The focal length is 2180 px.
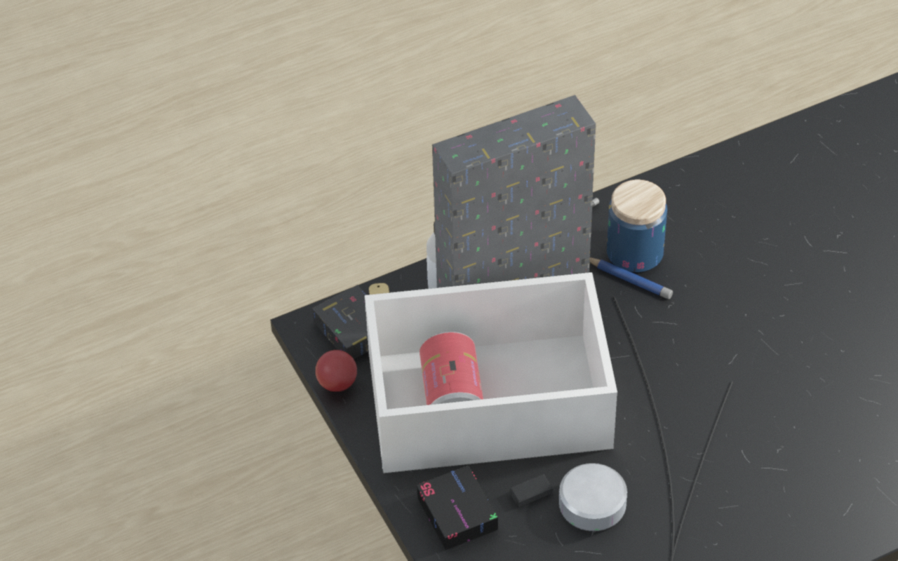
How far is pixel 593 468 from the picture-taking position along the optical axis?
2770 mm

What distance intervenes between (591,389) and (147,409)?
4.251 ft

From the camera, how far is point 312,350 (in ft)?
9.669

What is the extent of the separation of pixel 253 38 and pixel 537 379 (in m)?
1.731

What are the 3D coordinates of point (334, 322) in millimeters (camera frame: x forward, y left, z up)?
(2938, 153, -57)

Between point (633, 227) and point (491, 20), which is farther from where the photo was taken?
point (491, 20)

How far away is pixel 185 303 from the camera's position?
13.062 ft

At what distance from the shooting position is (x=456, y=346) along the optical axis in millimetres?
2850

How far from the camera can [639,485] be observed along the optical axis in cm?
279.4

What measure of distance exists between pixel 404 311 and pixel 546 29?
168.4 cm

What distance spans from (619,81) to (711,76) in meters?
0.183

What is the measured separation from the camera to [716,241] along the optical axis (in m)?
3.062

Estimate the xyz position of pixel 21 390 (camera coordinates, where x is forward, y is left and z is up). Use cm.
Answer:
(385.7, 75.6, -19.5)

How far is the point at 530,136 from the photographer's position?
9.015ft

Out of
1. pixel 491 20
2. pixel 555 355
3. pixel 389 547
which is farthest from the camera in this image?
pixel 491 20

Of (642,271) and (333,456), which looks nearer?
(642,271)

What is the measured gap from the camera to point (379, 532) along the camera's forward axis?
3.649 meters

